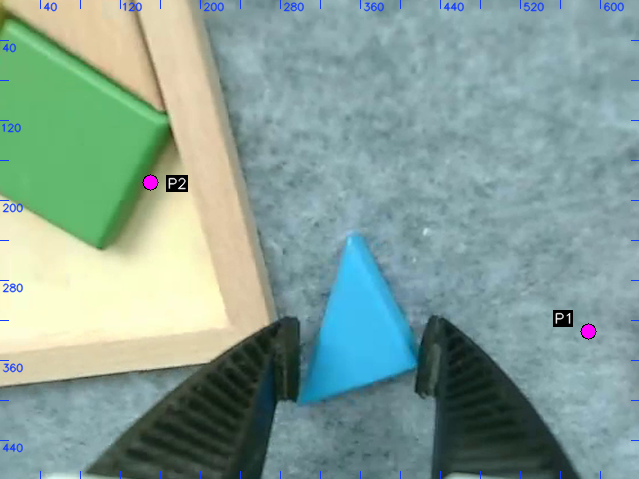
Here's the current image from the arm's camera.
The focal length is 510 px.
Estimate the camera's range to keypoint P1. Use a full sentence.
The scene depth at keypoint P1 is 12.4 centimetres.
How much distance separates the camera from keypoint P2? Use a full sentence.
Seen from the camera, keypoint P2 lies at a depth of 11.7 centimetres.
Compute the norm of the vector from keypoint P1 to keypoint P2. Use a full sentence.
As the crow flies, keypoint P1 to keypoint P2 is 11.0 centimetres.
